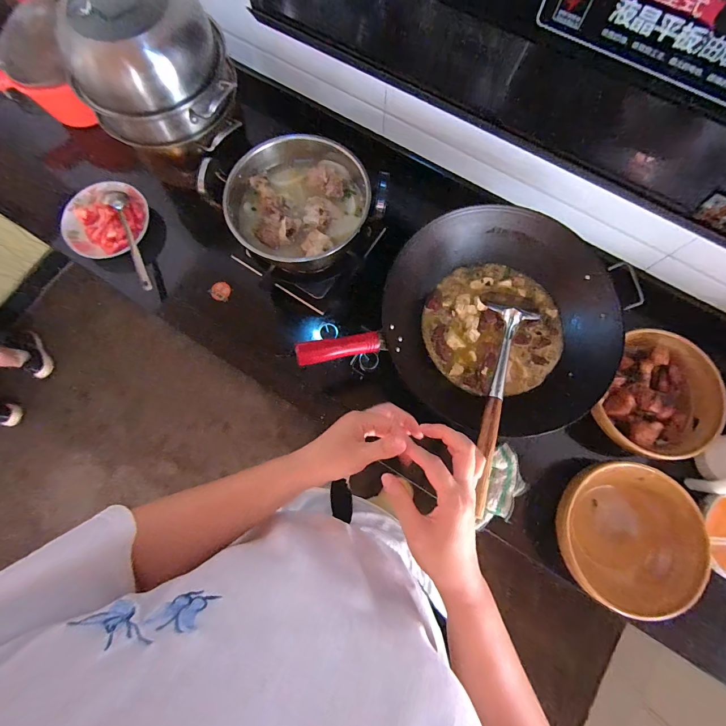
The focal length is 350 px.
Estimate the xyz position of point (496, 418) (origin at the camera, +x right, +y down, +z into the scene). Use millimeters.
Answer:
(189, 79, 497)

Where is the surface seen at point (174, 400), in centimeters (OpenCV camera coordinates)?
(-79.5, 15.9, 148.2)

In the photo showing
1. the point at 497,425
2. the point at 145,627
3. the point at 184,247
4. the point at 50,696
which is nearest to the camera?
the point at 50,696

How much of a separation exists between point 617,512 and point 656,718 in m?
0.925

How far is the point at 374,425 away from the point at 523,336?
360 millimetres

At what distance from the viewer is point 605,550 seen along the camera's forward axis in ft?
2.007

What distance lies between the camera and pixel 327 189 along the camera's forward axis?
2.153 ft

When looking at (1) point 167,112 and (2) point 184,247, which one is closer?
(1) point 167,112

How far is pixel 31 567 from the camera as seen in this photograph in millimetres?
229

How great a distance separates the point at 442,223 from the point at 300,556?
0.520 meters

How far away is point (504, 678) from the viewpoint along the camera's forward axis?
31.2 cm

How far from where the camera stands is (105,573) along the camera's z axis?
273mm

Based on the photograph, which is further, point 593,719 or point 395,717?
point 593,719

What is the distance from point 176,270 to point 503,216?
74.5cm

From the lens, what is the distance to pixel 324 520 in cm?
41.6

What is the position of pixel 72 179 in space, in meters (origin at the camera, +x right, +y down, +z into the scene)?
(-0.853, -0.539, 1.032)

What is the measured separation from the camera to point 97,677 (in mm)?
174

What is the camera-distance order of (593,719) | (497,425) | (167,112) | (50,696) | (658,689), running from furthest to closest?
(593,719) > (658,689) > (167,112) > (497,425) > (50,696)

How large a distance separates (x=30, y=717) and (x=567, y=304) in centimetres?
72.0

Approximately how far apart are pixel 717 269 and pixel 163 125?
1.044 m

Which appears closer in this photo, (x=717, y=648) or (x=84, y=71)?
(x=84, y=71)

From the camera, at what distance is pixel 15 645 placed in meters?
0.184

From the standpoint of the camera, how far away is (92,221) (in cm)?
74.5
